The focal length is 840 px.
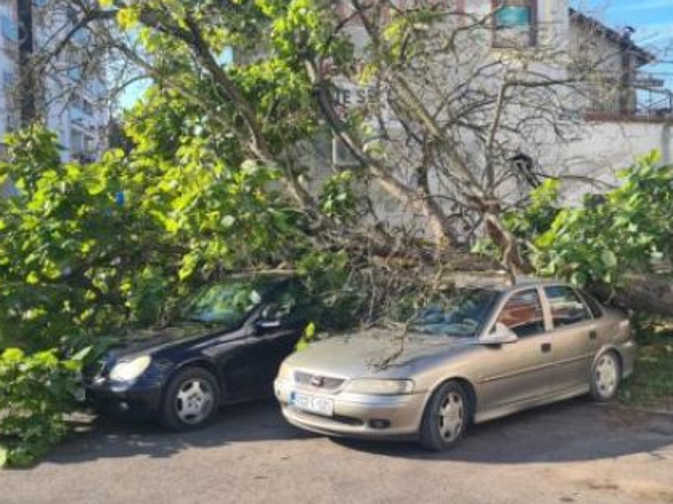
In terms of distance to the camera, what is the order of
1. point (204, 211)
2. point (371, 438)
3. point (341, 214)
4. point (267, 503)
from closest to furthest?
point (267, 503), point (371, 438), point (204, 211), point (341, 214)

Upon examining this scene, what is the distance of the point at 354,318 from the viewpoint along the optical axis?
29.2 feet

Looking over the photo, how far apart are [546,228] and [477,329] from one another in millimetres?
3991

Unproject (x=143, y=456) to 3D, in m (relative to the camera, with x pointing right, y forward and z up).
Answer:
(-1.56, 6.93, -1.66)

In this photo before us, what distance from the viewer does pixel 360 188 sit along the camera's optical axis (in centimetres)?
1134

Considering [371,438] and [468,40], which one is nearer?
[371,438]

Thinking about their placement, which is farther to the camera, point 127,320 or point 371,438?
point 127,320

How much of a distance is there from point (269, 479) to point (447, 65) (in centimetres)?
707

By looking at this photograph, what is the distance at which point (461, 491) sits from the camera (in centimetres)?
583

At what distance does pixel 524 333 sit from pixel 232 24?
6356mm

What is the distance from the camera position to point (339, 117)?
37.7 ft

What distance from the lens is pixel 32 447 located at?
22.7 feet

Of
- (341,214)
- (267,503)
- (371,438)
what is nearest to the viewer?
(267,503)

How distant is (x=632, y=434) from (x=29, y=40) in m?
11.0

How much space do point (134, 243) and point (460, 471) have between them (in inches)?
178

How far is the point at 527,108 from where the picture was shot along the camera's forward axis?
1185cm

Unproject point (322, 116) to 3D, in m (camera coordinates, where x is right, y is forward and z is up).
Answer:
(-0.19, 11.51, 1.87)

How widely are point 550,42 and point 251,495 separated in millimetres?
8775

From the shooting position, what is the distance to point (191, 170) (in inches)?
342

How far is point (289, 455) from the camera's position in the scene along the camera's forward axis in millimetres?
6901

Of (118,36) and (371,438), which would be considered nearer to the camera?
(371,438)

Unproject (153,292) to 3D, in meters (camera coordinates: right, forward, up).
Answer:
(-1.91, 8.92, -0.43)

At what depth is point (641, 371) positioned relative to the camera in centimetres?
980
